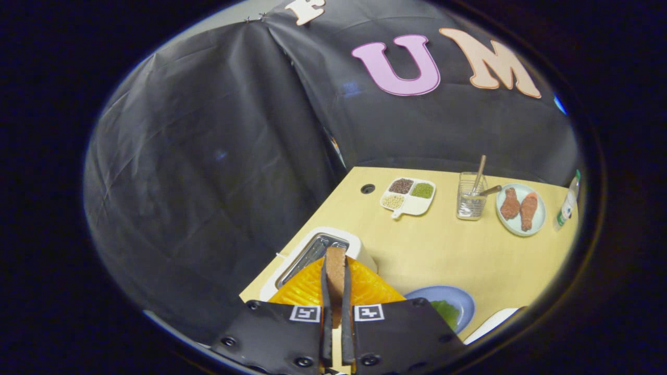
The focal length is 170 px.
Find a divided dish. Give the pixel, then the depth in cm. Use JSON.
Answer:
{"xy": [409, 197], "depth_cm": 48.7}

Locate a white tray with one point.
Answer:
[490,324]

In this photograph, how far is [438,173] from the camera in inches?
21.35

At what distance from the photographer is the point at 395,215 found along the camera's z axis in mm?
460

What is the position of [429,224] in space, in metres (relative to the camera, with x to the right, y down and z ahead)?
(0.246, 0.094, 0.405)

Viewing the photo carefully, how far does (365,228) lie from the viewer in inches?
18.87

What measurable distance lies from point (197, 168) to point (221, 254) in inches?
15.07

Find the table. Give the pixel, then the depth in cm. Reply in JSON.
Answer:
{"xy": [427, 250], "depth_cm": 35.0}

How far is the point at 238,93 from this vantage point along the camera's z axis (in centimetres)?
48.3

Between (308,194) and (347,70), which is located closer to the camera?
(347,70)

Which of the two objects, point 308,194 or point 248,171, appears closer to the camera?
point 248,171

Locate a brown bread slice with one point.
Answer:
(335, 268)

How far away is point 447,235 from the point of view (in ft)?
1.169

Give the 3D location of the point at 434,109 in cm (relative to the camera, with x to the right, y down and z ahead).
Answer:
(34.9, -34.9, 46.9)

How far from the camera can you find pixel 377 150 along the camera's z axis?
2.482ft

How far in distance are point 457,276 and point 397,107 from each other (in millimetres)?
659

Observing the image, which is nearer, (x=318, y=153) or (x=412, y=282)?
(x=412, y=282)

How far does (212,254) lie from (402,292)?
65.2 centimetres

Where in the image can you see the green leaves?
(447, 312)

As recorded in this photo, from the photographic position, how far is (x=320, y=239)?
0.301m

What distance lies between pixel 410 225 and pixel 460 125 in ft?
1.498

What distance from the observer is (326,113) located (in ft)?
2.379

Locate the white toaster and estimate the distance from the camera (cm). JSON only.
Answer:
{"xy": [317, 250], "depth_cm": 29.3}
